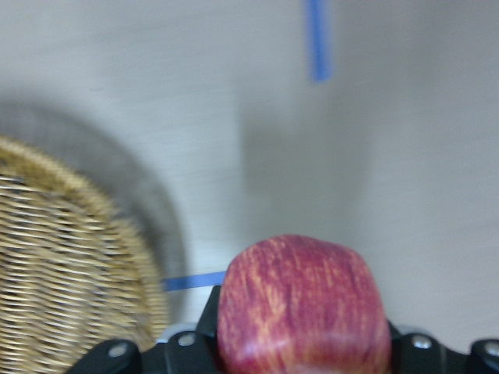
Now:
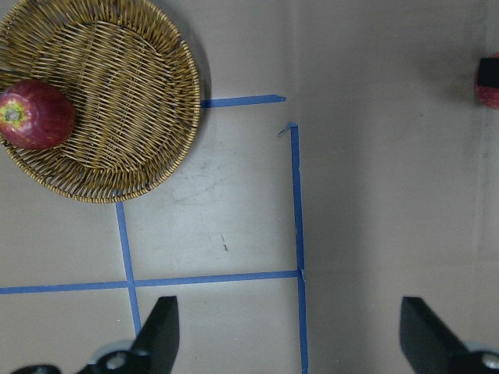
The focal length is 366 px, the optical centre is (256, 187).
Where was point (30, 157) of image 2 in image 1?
out of view
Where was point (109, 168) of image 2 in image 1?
out of view
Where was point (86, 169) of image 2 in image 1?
out of view
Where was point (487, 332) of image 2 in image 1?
out of view
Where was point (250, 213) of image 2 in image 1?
out of view
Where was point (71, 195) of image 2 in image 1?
out of view
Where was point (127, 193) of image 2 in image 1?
out of view
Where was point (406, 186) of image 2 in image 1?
out of view
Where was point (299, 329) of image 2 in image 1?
out of view
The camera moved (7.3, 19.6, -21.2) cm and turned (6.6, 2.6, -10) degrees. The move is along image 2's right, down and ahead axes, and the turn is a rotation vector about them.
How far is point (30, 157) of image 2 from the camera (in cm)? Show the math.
In image 1: out of view, so can't triangulate
Depth by eye ~ 42.7 cm
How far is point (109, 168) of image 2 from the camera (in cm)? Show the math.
In image 1: out of view, so can't triangulate
Depth by eye ~ 45.4 cm
